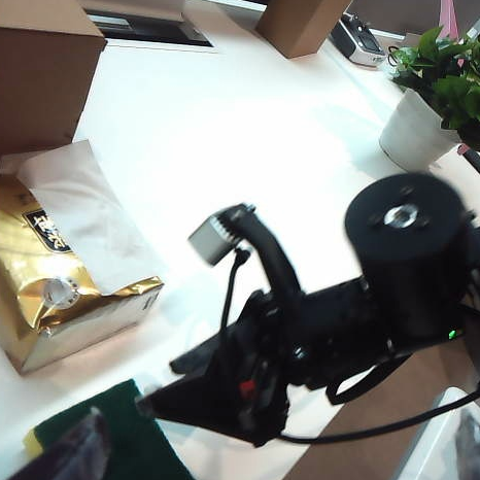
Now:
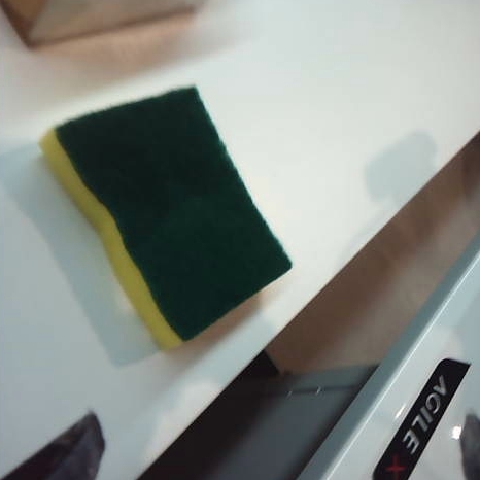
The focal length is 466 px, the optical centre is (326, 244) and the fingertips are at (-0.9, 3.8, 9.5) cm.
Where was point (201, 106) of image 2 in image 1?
[135, 391]
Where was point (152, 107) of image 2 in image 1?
[100, 400]
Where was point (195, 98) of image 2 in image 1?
[132, 386]
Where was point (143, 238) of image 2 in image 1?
out of view
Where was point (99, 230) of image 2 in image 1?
out of view
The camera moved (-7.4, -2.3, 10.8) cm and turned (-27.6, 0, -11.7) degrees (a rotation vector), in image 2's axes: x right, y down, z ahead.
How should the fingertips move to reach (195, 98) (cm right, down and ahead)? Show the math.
In image 1: (132, 386)
Lens distortion: small
Without the rotation = (132, 386) rotated by (27.6, 0, 11.7) degrees = (132, 116)
Shift in x = 132 - 195 = -63 px
Pixels from centre = 132 - 326 = -194 px
Depth = (focal length × move right - pixels from centre × move ahead) / shift = (466 × (-7.4) - (-194) × 10.8) / (-63) = (-3448.4 - (-2095.2)) / (-63) = -1353.2 / (-63) = 21.5 cm
Right of the camera = (x - centre x) × depth / focal length = (195 - 326) × 21.5 / 466 = -6.0 cm
Down from the camera = (y - centre y) × depth / focal length = (98 - 244) × 21.5 / 466 = -6.7 cm
Offset = (right, down, depth) - fingertips = (-6.0, -6.7, 21.5) - (-0.9, 3.8, 9.5) = (-5.1, -10.5, 12.0) cm
Would closing now pinch that exact spot? no
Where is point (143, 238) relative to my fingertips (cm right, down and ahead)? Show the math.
In image 1: out of view, so can't triangulate
Depth ≈ 19.4 cm
Right of the camera = (x - centre x) × depth / focal length = (143 - 326) × 19.4 / 466 = -7.6 cm
Down from the camera = (y - centre y) × depth / focal length = (238 - 244) × 19.4 / 466 = -0.2 cm
Offset = (right, down, depth) - fingertips = (-7.6, -0.2, 19.4) - (-0.9, 3.8, 9.5) = (-6.7, -4.0, 9.9) cm
Would closing now pinch that exact spot? no
